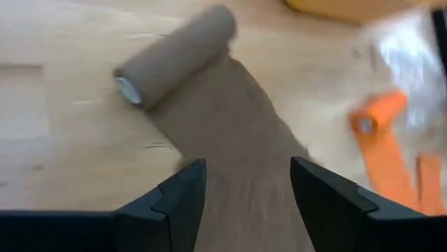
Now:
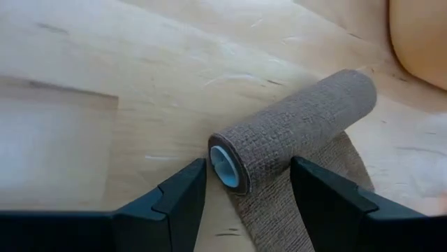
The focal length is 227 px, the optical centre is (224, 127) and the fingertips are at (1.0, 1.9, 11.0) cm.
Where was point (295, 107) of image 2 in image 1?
[174, 42]
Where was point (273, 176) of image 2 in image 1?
[168, 93]
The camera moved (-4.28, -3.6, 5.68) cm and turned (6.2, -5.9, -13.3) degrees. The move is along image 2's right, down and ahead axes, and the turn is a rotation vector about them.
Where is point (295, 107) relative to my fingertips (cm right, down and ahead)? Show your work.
Same point in image 1: (174, 42)
Lens distortion: small
Without the rotation = (174, 42) rotated by (-6.2, 5.9, 13.3) degrees = (216, 64)
Shift in x = 216 − 295 = -79 px
Pixels from centre = 216 − 224 = -8 px
Depth = (focal length × move right − pixels from centre × move ahead) / shift = (227 × (-4.28) − (-8) × 5.68) / (-79) = (-971.56 − (-45.44)) / (-79) = -926.12 / (-79) = 11.7 cm
Right of the camera = (x − centre x) × depth / focal length = (295 − 224) × 11.7 / 227 = 3.7 cm
Down from the camera = (y − centre y) × depth / focal length = (107 − 127) × 11.7 / 227 = -1.0 cm
From the fingertips = (right, down, depth) − fingertips = (3.7, -1.0, 11.7) − (1.0, 1.9, 11.0) = (2.7, -2.9, 0.7) cm
If I closed now, would that point be between the fingertips? no
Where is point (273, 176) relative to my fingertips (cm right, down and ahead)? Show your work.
Same point in image 1: (168, 93)
Lens distortion: small
Without the rotation = (168, 93) rotated by (-6.2, 5.9, 13.3) degrees = (199, 109)
Shift in x = 199 − 273 = -74 px
Pixels from centre = 199 − 224 = -25 px
Depth = (focal length × move right − pixels from centre × move ahead) / shift = (227 × (-4.28) − (-25) × 5.68) / (-74) = (-971.56 − (-142)) / (-74) = -829.56 / (-74) = 11.2 cm
Right of the camera = (x − centre x) × depth / focal length = (273 − 224) × 11.2 / 227 = 2.4 cm
Down from the camera = (y − centre y) × depth / focal length = (176 − 127) × 11.2 / 227 = 2.4 cm
From the fingertips = (right, down, depth) − fingertips = (2.4, 2.4, 11.2) − (1.0, 1.9, 11.0) = (1.4, 0.5, 0.2) cm
If I closed now, would that point be between the fingertips? yes
